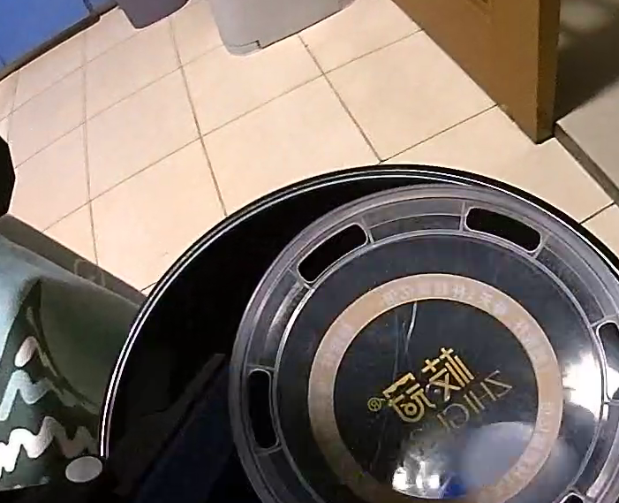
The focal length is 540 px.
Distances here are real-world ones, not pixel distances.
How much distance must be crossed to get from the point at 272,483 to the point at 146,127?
1.218m

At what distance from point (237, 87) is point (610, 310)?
1.173m

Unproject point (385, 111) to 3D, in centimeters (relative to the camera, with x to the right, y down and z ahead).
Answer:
(14.2, -26.8, 101.4)

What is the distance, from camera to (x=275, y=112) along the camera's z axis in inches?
43.55

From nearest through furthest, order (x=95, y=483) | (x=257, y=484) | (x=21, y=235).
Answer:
(x=95, y=483)
(x=257, y=484)
(x=21, y=235)

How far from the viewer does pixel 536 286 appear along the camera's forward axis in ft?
0.377

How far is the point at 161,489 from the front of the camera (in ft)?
0.268

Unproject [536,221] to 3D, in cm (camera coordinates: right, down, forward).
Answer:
(5.1, -0.6, 11.5)

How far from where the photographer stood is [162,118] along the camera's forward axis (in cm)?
122.2

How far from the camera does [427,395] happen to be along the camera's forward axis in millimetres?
117

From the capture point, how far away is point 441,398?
116 millimetres

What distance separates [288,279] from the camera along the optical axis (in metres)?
0.124

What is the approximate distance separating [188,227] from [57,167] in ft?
1.675

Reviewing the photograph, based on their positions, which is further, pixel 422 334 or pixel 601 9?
pixel 601 9

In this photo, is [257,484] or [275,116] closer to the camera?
[257,484]

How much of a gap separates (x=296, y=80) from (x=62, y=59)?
0.932 metres

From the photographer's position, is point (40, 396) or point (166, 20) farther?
point (166, 20)

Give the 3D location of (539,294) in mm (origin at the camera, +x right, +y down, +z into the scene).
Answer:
(51, 10, 114)

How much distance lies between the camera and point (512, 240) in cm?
11.7

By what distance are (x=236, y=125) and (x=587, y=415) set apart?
1.084 m

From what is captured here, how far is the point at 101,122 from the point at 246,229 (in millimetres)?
1226

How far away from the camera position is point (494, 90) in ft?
3.029

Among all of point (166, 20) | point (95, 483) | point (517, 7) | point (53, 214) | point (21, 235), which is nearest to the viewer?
point (95, 483)
